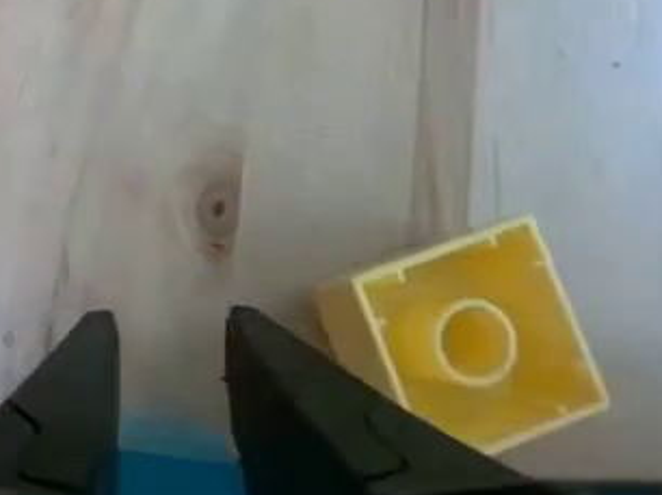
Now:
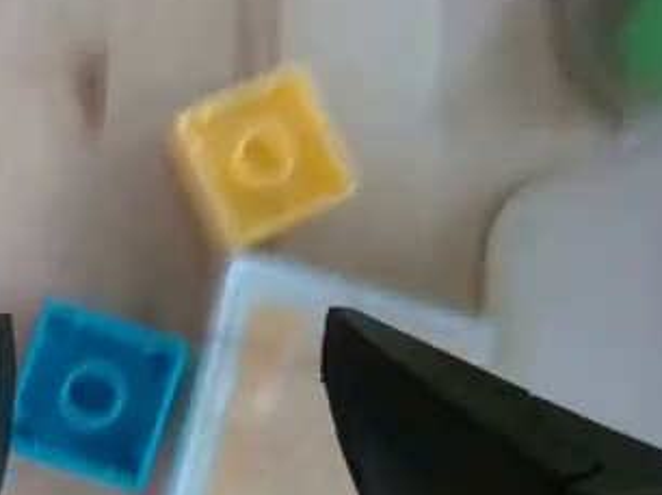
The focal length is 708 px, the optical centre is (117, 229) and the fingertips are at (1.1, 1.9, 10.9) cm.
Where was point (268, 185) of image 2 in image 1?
[476, 383]
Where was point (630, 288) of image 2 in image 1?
out of view
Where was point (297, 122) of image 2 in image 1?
[526, 300]
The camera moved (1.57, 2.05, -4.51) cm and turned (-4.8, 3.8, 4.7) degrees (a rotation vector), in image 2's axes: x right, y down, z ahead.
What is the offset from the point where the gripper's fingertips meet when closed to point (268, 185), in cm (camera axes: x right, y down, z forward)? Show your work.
Match in image 1: (476, 383)
Lens distortion: small
Without the rotation = (476, 383) rotated by (4.8, -3.8, -4.7) degrees = (423, 292)
Shift in x = 423 − 268 = 155 px
Pixels from centre = 423 − 117 = 306 px
Depth = (focal length × move right − pixels from centre × move ahead) / shift = (708 × 1.57 − 306 × (-4.51)) / 155 = (1111.56 − (-1380.06)) / 155 = 2491.62 / 155 = 16.1 cm
Right of the camera = (x − centre x) × depth / focal length = (268 − 117) × 16.1 / 708 = 3.4 cm
Down from the camera = (y − centre y) × depth / focal length = (185 − 229) × 16.1 / 708 = -1.0 cm
From the fingertips = (right, down, depth) − fingertips = (3.4, -1.0, 16.1) − (1.1, 1.9, 10.9) = (2.3, -2.9, 5.2) cm
If I closed now, would that point be between the fingertips? no
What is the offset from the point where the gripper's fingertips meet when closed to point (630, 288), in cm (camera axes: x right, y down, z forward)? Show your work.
Match in image 1: out of view, so can't triangulate
Estimated depth ≈ 12.7 cm
Right of the camera = (x − centre x) × depth / focal length = (630 − 117) × 12.7 / 708 = 9.2 cm
Down from the camera = (y − centre y) × depth / focal length = (288 − 229) × 12.7 / 708 = 1.1 cm
From the fingertips = (right, down, depth) − fingertips = (9.2, 1.1, 12.7) − (1.1, 1.9, 10.9) = (8.1, -0.8, 1.8) cm
If I closed now, would that point be between the fingertips? no
